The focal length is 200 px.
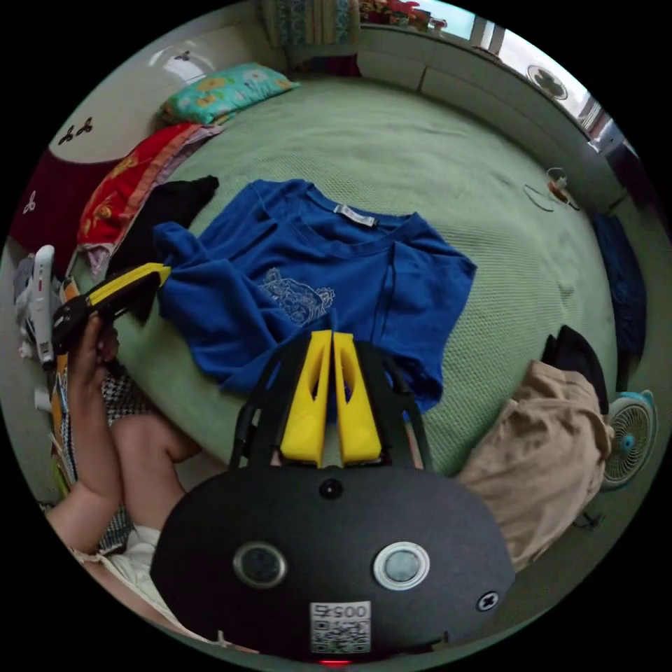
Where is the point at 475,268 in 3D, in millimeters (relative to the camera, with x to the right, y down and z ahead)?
(271, -145, 316)

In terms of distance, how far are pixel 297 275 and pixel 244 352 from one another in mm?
161

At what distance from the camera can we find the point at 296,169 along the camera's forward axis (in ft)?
1.19

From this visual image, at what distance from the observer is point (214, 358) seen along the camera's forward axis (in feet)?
1.02

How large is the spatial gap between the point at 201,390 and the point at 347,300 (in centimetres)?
32.4

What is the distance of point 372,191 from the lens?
0.35m

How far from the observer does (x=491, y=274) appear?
0.32 m

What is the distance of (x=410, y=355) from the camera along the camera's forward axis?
29.5cm

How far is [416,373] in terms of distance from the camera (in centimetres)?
29.0

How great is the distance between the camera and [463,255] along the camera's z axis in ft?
1.05

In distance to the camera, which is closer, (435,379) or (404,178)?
(435,379)

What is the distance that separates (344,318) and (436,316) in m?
0.16

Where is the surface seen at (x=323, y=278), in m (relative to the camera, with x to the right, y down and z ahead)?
(-0.027, -0.107, 0.323)

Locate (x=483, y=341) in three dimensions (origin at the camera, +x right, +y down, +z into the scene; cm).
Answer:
(26.6, 0.0, 30.2)

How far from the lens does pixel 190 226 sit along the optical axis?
34.5 cm

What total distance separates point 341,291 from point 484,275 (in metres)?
0.30

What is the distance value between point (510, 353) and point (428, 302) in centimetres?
20.5

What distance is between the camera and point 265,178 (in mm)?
359

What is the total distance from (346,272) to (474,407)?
32.7 cm
